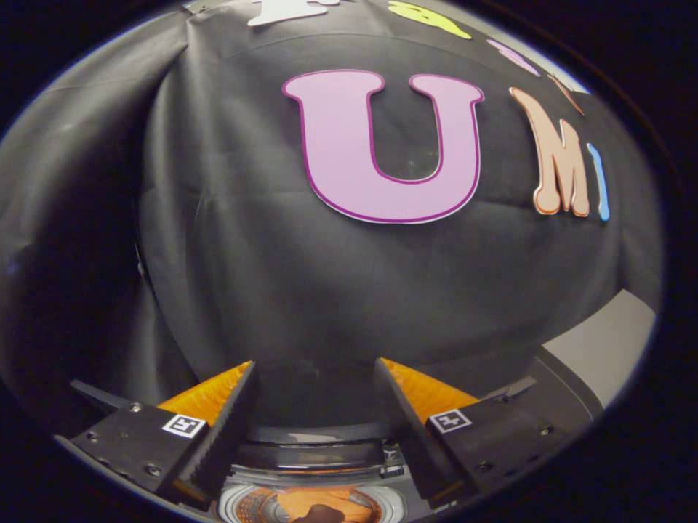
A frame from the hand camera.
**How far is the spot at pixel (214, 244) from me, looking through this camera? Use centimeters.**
about 32.9 cm

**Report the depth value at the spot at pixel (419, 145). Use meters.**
about 0.306 m

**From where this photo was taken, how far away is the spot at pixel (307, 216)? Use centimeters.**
about 33.7 cm

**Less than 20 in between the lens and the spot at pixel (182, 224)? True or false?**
true

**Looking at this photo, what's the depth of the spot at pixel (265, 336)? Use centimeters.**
about 37.6 cm

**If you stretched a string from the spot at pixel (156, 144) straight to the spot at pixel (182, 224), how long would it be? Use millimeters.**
about 153 mm

